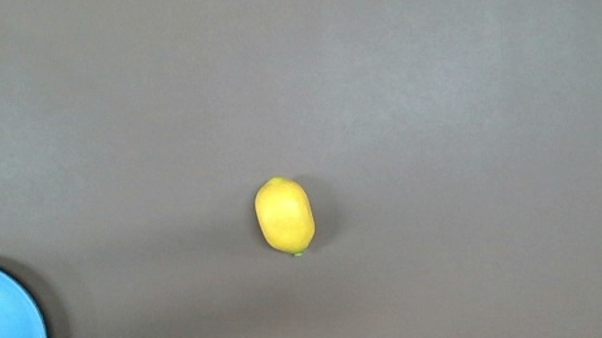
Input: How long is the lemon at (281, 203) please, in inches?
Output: Approx. 3.4in
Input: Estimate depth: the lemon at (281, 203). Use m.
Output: Approx. 0.534m
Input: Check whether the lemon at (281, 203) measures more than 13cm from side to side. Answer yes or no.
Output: No
